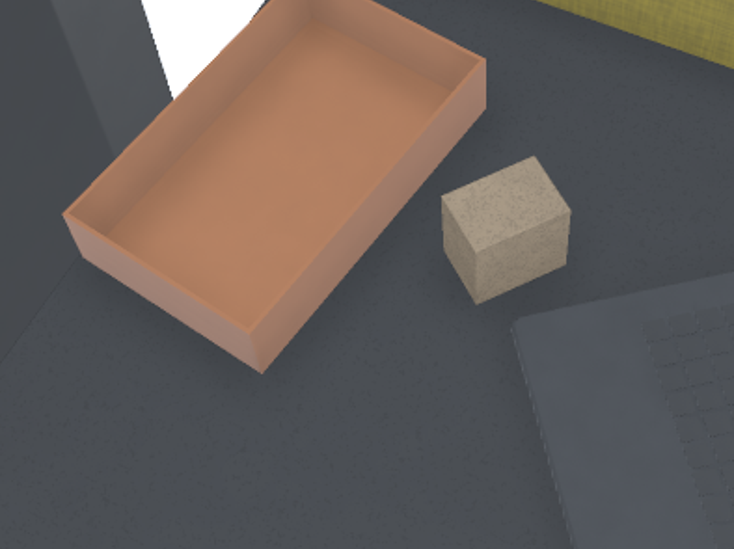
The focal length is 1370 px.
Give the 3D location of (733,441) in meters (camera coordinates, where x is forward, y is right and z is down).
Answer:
(0.885, 0.239, 0.109)

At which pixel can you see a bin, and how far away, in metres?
(280, 164), 1.039 metres

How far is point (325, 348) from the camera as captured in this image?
959 millimetres

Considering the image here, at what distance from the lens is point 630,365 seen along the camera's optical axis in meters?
0.920

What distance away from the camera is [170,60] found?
6.776 ft

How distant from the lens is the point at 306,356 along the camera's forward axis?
3.139 feet

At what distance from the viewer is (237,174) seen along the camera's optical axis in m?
1.038

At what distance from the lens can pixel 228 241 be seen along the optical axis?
1.008 metres

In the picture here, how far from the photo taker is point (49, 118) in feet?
4.492

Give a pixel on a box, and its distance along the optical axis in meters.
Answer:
(505, 229), 0.912 meters

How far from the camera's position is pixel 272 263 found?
0.995 meters
